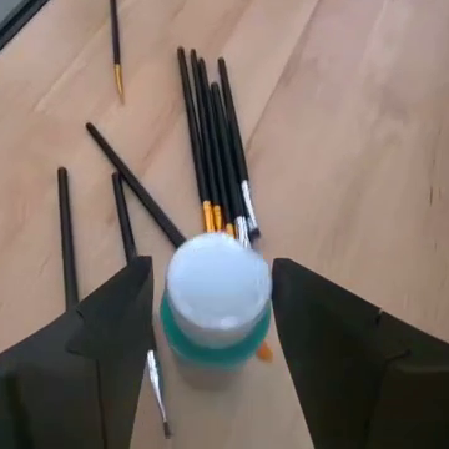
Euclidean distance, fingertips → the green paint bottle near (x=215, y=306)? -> roughly 1.8 cm
